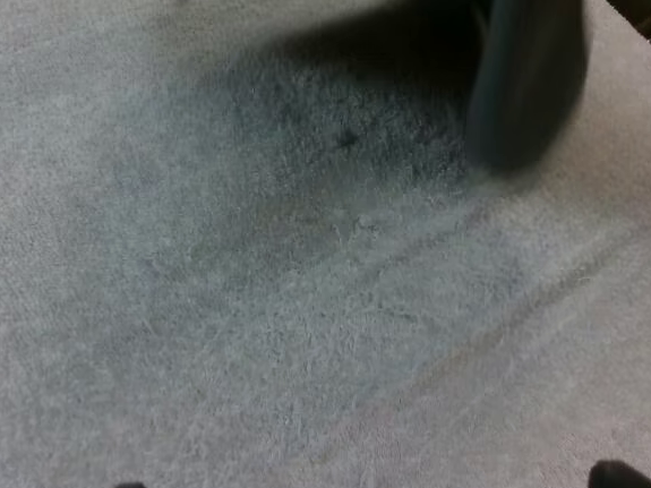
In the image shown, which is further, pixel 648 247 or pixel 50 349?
pixel 648 247

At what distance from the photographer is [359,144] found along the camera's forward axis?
0.433 meters

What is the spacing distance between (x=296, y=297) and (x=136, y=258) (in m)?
0.089

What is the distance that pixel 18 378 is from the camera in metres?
0.333

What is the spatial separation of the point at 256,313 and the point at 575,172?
0.254 meters

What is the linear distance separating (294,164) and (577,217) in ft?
0.667

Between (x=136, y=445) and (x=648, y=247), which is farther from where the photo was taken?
(x=648, y=247)

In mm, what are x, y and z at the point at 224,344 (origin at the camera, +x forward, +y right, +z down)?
(370, -54, 54)

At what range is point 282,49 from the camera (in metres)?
0.435

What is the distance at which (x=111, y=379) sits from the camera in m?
0.346

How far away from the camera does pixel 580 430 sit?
425 mm

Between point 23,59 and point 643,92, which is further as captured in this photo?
point 643,92

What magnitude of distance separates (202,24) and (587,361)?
0.319 metres

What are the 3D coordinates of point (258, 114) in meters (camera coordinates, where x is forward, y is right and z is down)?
(0.416, -0.040, -0.077)

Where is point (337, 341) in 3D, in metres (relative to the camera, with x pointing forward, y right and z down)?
(0.391, 0.007, 0.056)

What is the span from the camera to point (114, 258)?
0.364 meters

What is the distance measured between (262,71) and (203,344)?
0.171 meters

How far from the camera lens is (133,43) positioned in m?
0.402

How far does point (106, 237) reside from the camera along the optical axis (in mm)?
366

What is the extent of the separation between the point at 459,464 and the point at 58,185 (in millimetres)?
269

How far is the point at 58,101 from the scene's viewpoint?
379 millimetres
